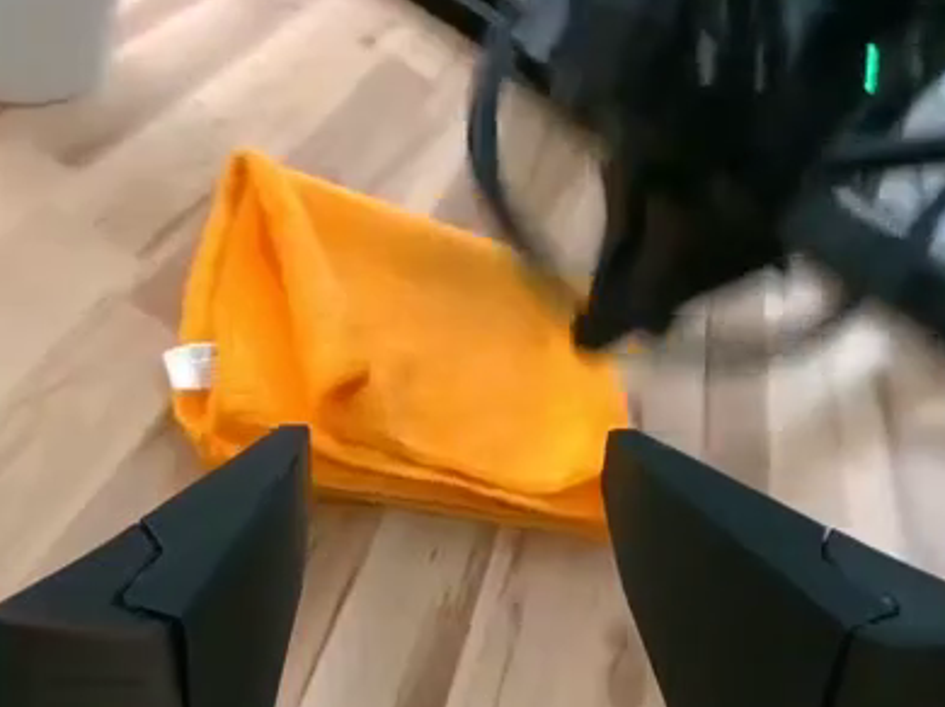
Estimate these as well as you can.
Does hugging the right side of the frame give less or more clearance from the white tag near (x=187, y=359) than hugging the left side?
[A] less [B] more
-> [B]
Would shoving the white tag near (x=187, y=359) leftward bring it closer to the middle of the picture?
[A] no [B] yes
-> [A]
